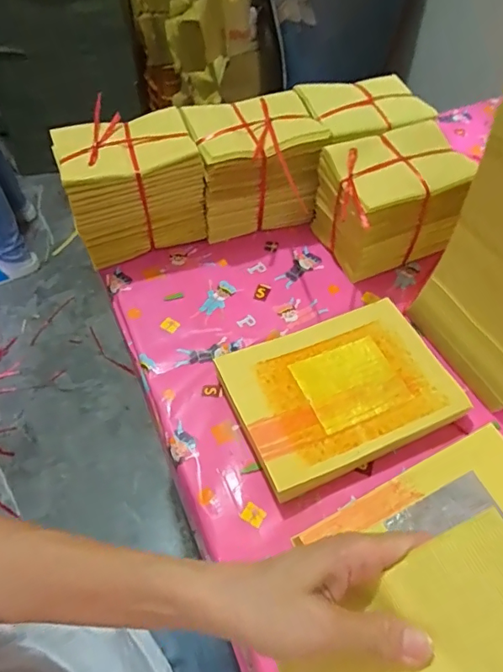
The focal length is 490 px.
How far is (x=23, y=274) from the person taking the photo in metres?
1.595

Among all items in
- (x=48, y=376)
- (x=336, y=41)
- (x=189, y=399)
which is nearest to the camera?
(x=189, y=399)

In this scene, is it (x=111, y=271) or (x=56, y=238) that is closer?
(x=111, y=271)

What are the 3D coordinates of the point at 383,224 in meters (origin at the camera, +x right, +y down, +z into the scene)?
(0.151, -0.128, 0.559)

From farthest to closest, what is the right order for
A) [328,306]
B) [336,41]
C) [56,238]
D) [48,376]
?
[56,238]
[48,376]
[336,41]
[328,306]

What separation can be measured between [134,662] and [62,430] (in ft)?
2.962

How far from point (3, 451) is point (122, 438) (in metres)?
0.313

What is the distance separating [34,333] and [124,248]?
39.49 inches

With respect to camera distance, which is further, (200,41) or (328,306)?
(200,41)

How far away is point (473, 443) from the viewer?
47.7 centimetres

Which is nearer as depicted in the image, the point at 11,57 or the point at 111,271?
the point at 111,271

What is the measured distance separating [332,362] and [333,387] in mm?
33

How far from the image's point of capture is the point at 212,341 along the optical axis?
58.0 centimetres

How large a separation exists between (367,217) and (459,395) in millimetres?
216

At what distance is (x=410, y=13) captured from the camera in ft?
4.091

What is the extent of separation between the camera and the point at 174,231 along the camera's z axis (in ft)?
2.089

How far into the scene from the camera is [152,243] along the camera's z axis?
63.9cm

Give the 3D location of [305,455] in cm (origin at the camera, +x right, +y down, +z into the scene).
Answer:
(5.2, 11.5, 46.8)

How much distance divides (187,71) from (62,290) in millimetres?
792

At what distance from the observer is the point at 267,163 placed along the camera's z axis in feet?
1.951

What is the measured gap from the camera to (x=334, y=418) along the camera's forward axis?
491 mm

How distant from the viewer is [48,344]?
4.836 feet

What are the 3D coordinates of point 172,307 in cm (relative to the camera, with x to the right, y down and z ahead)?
(-9.8, -3.5, 60.9)
